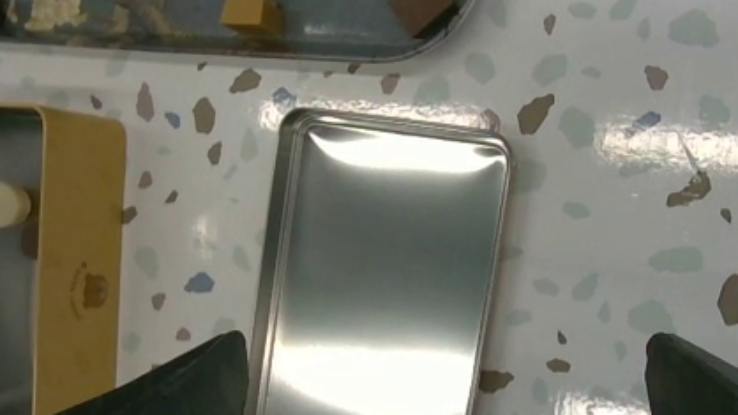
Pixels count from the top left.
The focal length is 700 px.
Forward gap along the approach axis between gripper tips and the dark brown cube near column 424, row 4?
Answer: The dark brown cube near column 424, row 4: 19.3 centimetres.
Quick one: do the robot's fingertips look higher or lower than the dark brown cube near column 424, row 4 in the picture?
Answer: The robot's fingertips are lower in the picture.
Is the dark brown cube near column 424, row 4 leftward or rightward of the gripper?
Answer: Easy: left.
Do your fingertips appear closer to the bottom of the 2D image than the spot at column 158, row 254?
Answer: Yes.
